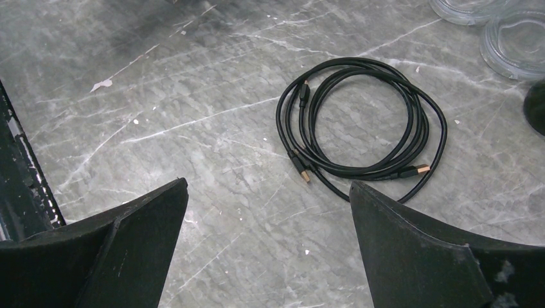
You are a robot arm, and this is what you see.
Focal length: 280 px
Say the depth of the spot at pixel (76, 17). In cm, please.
42.5 centimeters.
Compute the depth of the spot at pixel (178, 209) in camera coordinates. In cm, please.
13.7 centimeters.
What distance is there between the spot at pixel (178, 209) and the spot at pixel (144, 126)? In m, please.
0.258 meters.
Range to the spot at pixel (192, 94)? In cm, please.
36.1 centimeters.
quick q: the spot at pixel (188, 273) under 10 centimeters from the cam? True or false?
False.
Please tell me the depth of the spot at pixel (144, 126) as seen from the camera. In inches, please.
14.0 inches.
